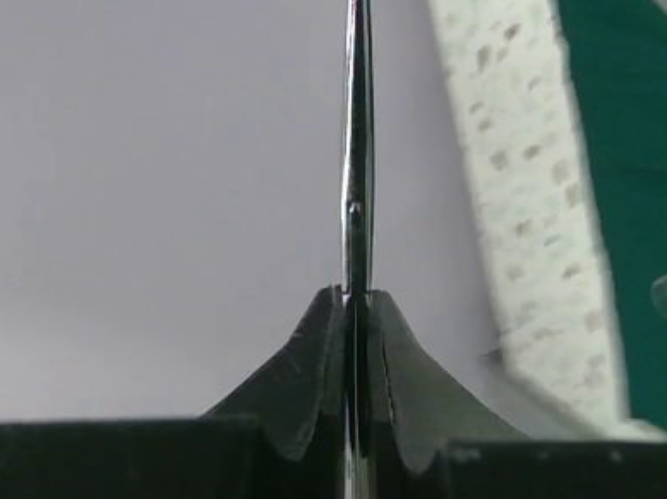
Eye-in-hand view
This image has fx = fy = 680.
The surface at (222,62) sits 0.673m from the camera.
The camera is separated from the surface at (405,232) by 0.781m.
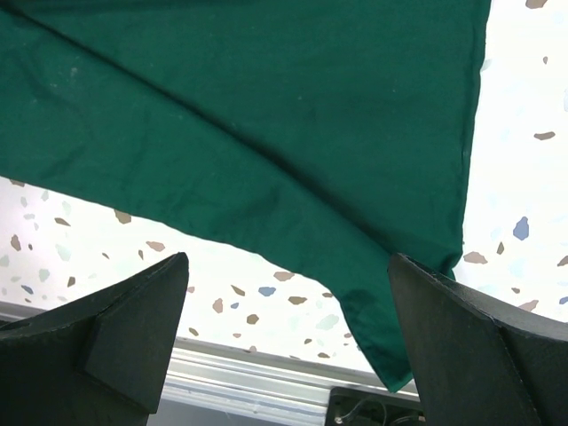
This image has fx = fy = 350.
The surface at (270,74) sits 0.272m from the camera.
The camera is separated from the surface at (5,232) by 0.382m.
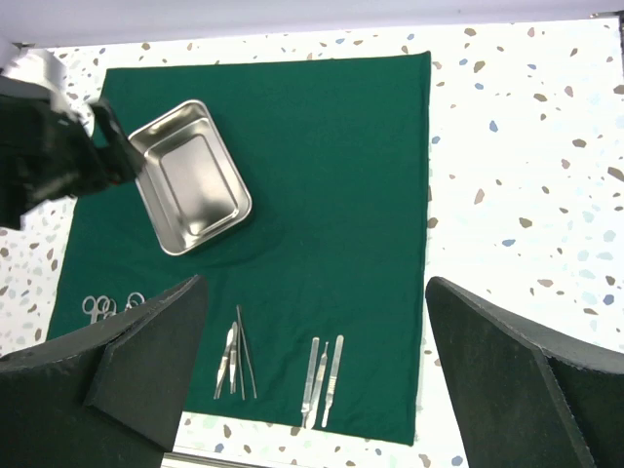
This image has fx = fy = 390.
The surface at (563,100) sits 0.583m from the camera.
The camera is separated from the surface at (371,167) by 0.608m.
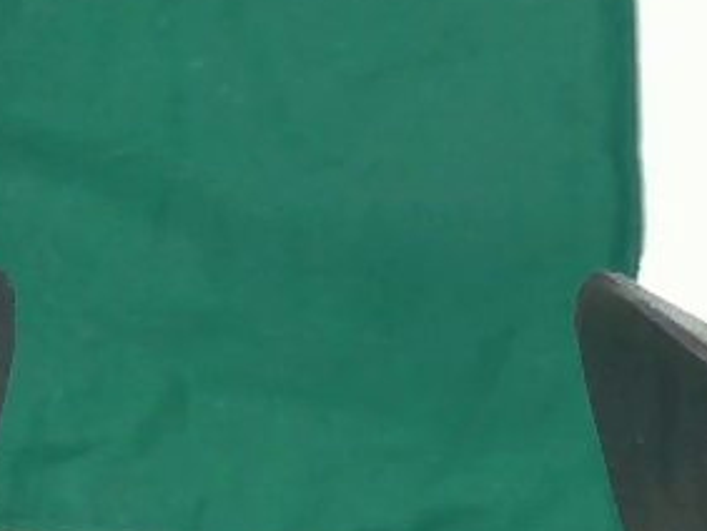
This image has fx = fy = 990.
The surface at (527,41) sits 0.364m from the camera.
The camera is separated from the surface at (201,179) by 0.401m.
